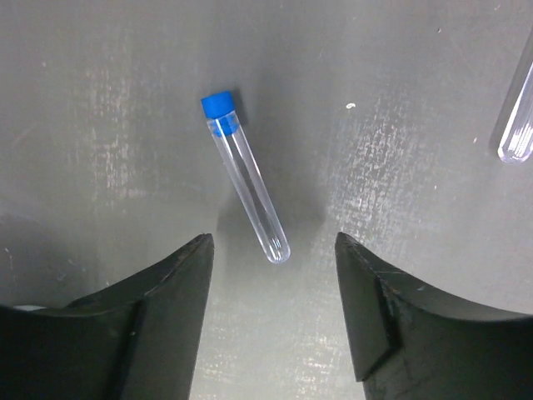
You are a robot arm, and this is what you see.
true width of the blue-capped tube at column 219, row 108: 13 millimeters
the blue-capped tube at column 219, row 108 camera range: 132 millimeters
